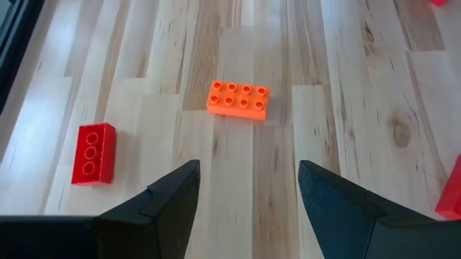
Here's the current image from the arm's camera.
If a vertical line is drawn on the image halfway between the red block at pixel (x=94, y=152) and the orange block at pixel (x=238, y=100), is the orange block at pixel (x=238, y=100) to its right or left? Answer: Right.
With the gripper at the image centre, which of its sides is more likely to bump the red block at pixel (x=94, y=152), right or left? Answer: Left.
